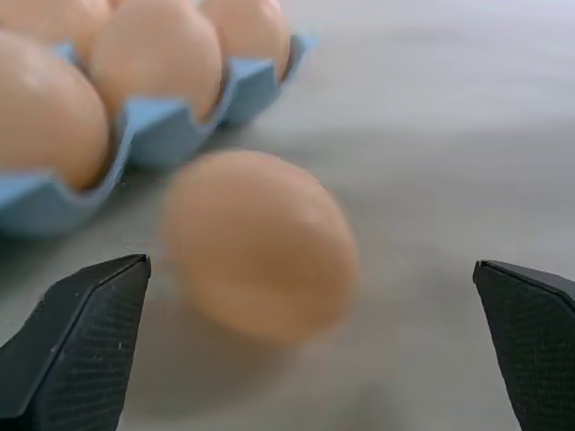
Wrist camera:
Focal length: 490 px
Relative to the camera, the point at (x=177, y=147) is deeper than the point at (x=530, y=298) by 8 cm.
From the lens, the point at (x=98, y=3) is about 18 cm away.
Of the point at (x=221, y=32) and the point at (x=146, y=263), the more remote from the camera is the point at (x=221, y=32).
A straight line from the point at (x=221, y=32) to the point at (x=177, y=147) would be 5 cm long.
